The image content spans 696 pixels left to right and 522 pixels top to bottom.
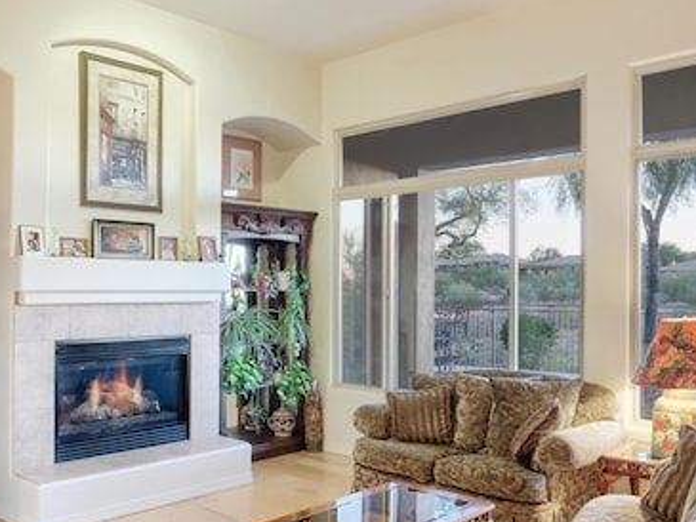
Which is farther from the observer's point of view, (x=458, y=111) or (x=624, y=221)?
(x=458, y=111)

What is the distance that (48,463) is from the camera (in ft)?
14.3

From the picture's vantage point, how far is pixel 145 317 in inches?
196

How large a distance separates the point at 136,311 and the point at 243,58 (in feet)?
7.42

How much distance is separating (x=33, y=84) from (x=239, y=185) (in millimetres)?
2203

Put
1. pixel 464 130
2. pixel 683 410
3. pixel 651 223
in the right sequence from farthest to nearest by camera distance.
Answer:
pixel 464 130
pixel 651 223
pixel 683 410

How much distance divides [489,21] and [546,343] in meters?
2.37

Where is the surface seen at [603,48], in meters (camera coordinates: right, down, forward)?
(1.64, -1.36, 4.74)

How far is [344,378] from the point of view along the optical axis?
6.23 meters

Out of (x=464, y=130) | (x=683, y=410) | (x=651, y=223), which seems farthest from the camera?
(x=464, y=130)

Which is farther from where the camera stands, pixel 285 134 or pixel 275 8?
pixel 285 134

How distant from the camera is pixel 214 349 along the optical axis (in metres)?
5.43

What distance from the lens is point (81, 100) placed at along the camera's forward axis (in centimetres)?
480

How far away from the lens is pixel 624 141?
464 cm

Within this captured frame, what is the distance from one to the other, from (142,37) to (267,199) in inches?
80.6

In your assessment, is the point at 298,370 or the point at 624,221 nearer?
the point at 624,221

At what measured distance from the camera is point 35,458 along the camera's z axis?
432 cm

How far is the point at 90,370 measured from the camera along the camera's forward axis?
4.75 meters

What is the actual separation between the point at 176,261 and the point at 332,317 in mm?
1650

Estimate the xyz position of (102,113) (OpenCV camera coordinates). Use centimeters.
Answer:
(-171, -102, 489)

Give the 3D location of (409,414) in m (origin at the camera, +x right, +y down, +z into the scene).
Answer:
(0.39, 1.00, 4.52)

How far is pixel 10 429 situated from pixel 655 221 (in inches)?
167

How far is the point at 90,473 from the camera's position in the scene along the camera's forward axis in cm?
424
